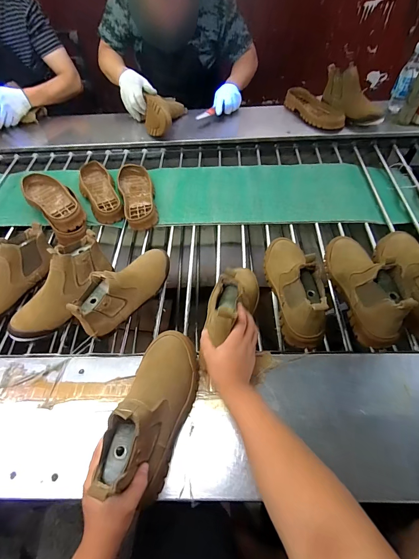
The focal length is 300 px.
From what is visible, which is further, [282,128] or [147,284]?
[282,128]

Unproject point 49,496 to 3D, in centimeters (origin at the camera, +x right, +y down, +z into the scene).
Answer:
(-26.3, 35.8, 48.9)

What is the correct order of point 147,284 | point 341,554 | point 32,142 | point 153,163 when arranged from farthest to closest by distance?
point 32,142 → point 153,163 → point 147,284 → point 341,554

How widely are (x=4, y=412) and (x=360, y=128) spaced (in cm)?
140.4

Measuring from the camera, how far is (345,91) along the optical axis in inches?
44.50

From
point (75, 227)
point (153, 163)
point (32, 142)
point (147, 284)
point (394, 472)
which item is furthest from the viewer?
point (32, 142)

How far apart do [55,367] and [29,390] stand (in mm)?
60

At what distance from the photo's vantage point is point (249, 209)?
2.944ft

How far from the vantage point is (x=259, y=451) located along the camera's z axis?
1.317 feet

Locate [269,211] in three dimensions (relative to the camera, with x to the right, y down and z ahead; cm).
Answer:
(18.1, -20.5, 89.5)

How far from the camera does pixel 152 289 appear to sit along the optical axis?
2.386 ft

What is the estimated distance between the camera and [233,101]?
1206 mm

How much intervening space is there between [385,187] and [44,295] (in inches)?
41.98

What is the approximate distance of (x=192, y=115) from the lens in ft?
4.149

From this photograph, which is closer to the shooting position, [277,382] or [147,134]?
[277,382]

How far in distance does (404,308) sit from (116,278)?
556mm

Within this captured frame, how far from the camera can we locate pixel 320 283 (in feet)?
1.960

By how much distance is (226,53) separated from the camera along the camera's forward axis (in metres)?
1.363

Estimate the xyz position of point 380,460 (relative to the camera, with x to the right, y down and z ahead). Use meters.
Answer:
(0.284, 0.301, 0.494)

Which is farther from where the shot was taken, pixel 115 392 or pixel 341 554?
pixel 115 392

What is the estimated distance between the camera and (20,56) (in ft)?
4.345

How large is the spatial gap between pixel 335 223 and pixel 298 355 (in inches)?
18.26

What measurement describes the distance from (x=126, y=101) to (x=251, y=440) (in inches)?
50.11
